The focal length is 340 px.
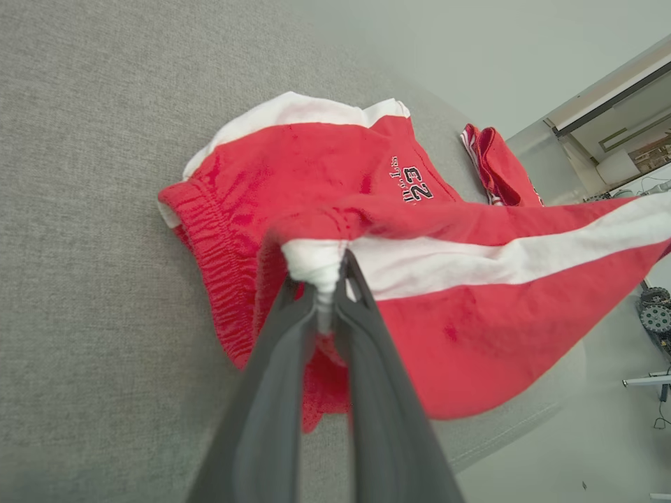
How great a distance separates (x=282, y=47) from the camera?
0.937 feet

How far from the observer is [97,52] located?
16.7cm

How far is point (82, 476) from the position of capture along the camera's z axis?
4.59 inches

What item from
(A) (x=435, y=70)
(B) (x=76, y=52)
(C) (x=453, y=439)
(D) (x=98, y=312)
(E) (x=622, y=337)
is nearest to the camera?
(D) (x=98, y=312)

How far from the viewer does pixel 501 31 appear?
78.8 centimetres

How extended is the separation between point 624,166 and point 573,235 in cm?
499.7

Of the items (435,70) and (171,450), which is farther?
(435,70)

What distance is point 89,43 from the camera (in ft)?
0.544

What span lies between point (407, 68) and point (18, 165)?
870mm

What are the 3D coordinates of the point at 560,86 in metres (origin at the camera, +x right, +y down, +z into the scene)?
(0.651, -0.478, 0.989)

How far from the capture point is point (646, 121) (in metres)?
3.719

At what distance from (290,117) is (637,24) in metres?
1.094

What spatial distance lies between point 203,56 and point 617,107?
180.90 inches

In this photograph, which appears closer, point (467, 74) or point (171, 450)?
point (171, 450)

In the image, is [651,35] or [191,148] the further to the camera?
[651,35]

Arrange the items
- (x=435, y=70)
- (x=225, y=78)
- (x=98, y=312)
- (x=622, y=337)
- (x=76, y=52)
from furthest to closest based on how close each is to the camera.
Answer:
(x=622, y=337) → (x=435, y=70) → (x=225, y=78) → (x=76, y=52) → (x=98, y=312)

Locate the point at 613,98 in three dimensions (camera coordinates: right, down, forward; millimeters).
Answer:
(2735, -1512, 3356)

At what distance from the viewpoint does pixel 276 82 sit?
257 mm

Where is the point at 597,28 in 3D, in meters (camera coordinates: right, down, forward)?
(0.650, -0.551, 0.827)

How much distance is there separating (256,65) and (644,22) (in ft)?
3.607

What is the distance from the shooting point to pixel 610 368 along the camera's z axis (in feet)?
5.770

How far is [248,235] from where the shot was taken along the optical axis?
0.166 meters

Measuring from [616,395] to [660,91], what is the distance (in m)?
3.379
